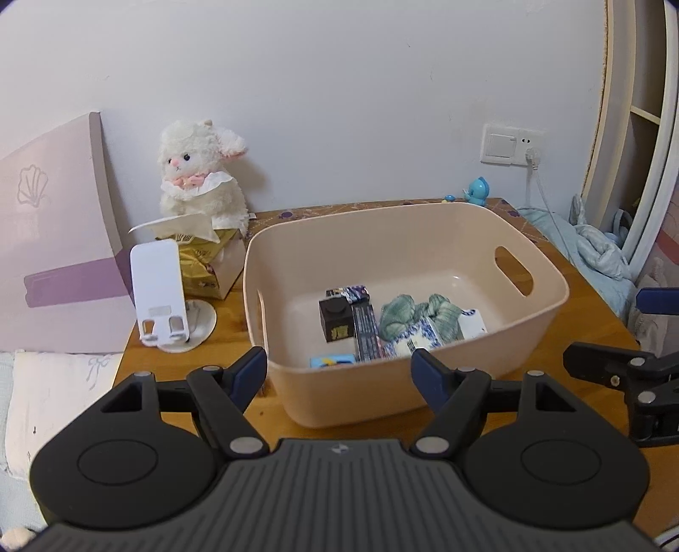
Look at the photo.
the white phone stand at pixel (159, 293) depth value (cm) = 31.5
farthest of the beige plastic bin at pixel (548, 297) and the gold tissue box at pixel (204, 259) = gold tissue box
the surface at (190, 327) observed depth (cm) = 37.1
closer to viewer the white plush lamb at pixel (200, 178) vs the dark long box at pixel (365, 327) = dark long box
